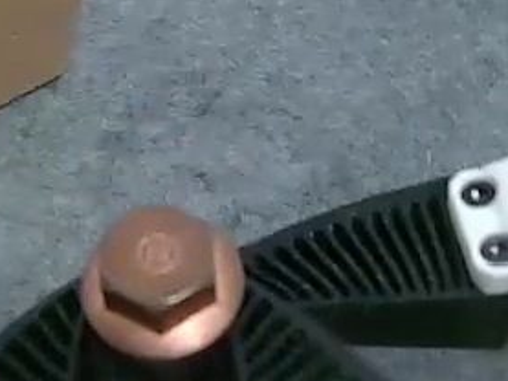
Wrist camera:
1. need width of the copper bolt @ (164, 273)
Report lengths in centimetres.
roughly 2.0 centimetres
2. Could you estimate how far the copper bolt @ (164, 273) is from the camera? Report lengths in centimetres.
roughly 10.4 centimetres
